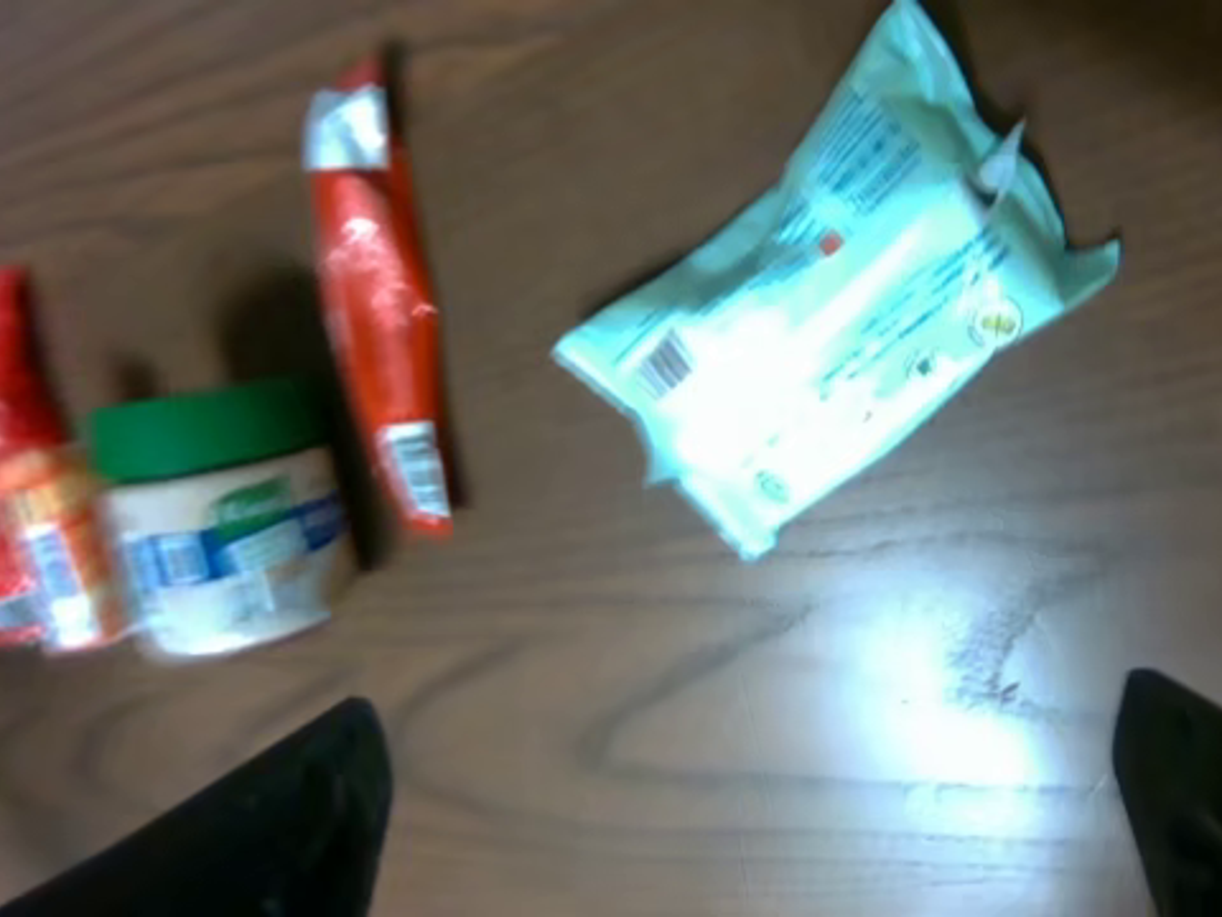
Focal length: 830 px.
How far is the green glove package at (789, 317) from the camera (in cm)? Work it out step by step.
Real size ≈ 13.1 cm
Edges: (645, 438), (1019, 127)
Size in pixels = √((1019 - 645)² + (438 - 127)²) = 486 px
Depth = focal length × real size / size in pixels = 830 × 13.1 / 486 = 22.4 cm
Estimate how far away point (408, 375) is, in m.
0.270
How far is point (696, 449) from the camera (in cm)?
24.7
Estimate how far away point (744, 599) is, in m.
0.259
